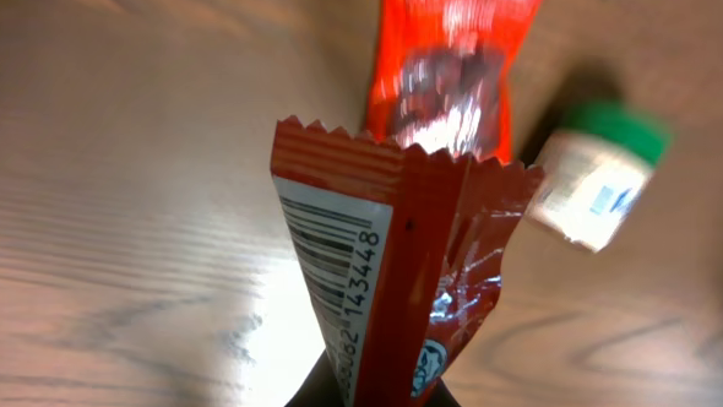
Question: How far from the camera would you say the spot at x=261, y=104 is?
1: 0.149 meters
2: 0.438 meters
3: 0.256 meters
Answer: 3

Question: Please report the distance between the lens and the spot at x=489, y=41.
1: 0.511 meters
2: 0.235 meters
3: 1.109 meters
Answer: 2

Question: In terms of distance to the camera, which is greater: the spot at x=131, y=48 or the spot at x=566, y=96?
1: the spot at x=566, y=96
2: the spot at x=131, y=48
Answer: 1

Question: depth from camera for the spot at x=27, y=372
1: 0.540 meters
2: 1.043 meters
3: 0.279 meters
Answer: 3

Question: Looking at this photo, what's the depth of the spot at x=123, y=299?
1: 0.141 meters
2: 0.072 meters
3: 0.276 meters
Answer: 3

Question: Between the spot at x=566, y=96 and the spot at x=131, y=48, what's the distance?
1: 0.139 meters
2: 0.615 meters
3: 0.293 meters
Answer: 3

